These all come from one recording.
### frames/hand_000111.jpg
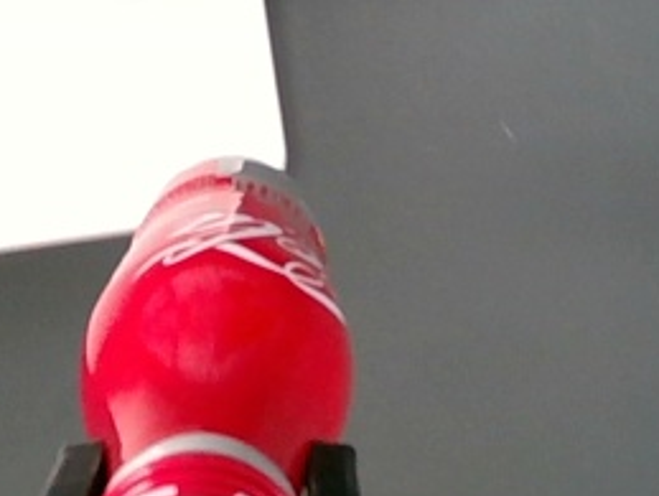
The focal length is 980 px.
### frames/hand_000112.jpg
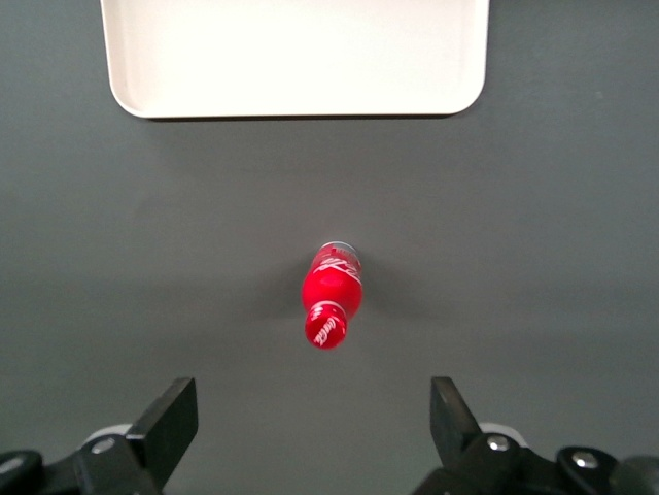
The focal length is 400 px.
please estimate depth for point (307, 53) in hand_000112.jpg The depth is 15.9 inches.
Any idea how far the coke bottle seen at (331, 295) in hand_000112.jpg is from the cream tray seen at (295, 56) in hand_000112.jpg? Estimated: 10.0 inches.
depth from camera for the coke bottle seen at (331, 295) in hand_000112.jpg It's 12.1 inches away.
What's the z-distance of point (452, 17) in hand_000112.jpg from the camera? It's 15.5 inches away.
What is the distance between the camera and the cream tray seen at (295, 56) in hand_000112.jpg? Looks like 16.0 inches.
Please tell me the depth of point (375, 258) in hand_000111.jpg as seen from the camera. Point (375, 258) in hand_000111.jpg sits about 22.1 inches away.
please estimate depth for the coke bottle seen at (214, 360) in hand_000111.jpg Close to 6.3 inches.
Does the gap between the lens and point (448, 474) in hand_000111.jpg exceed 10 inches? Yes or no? yes
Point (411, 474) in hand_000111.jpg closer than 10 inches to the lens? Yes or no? no
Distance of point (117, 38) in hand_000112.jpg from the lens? 15.9 inches or so.
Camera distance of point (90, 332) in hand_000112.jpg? Its depth is about 18.6 inches.
